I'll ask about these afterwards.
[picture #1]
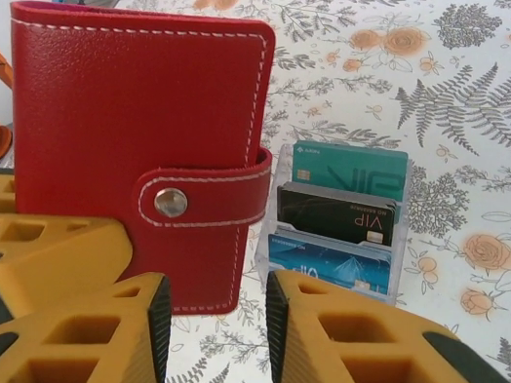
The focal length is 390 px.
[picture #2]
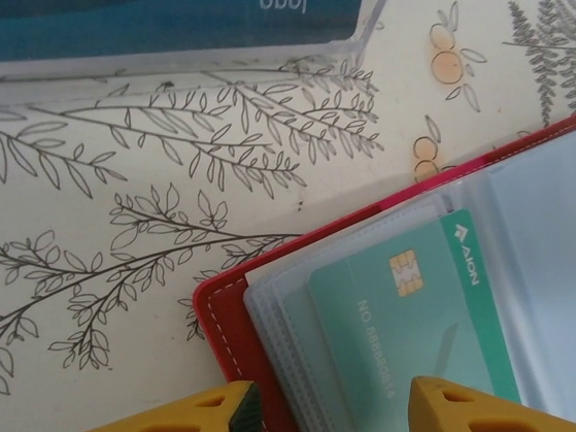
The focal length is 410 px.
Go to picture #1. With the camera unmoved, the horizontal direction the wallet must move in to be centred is right.
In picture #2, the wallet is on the right.
